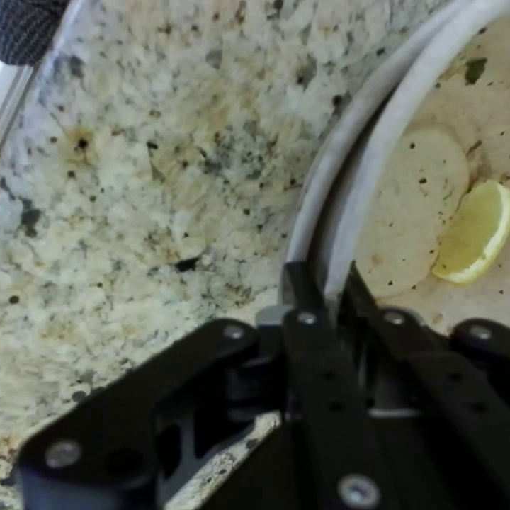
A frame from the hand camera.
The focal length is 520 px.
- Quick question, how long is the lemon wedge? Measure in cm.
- 5.4 cm
